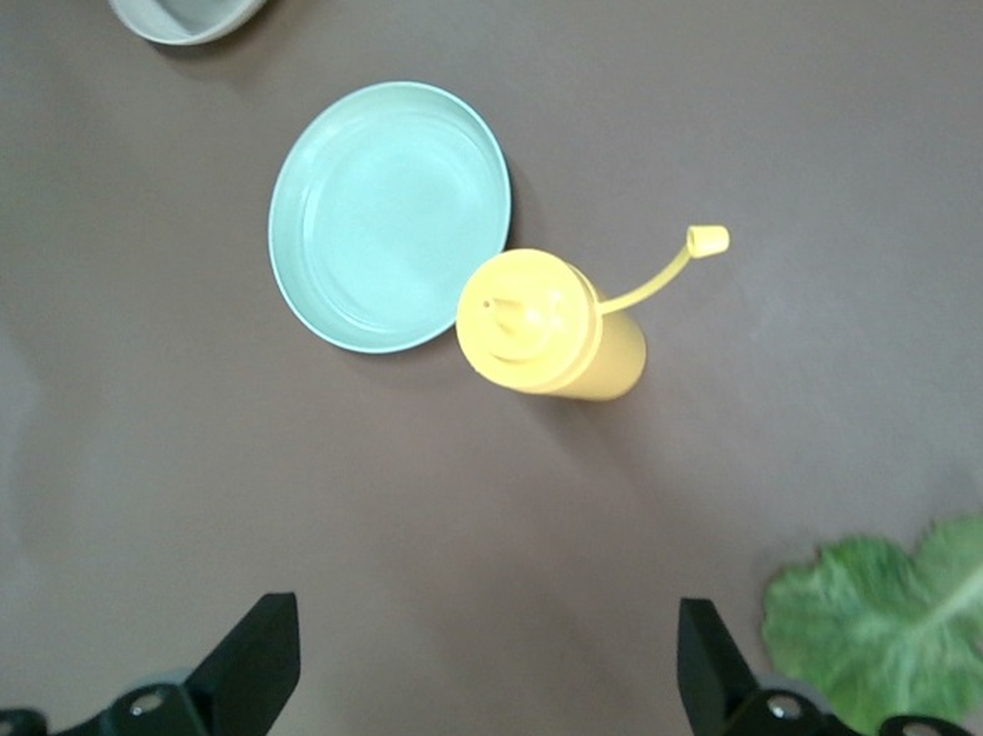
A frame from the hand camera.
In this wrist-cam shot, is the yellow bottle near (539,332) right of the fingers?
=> Yep
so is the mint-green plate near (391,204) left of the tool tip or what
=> Yep
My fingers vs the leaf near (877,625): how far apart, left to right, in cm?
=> Probably 20.4 centimeters right.
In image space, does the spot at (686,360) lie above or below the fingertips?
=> In the frame, the spot at (686,360) is above the fingertips.
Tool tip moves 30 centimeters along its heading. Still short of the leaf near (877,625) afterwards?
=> Nope
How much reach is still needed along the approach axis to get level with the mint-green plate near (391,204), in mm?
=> It's 342 millimeters.
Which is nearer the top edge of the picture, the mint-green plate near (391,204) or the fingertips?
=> The mint-green plate near (391,204) is closer to the top edge than the fingertips.
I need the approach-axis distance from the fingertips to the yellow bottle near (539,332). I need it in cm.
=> Around 11.5 centimeters forward.
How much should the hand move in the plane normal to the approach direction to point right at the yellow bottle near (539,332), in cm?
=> Shift 1.3 centimeters right and 6.6 centimeters up.
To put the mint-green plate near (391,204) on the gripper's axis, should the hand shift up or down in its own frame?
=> Move the gripper up.
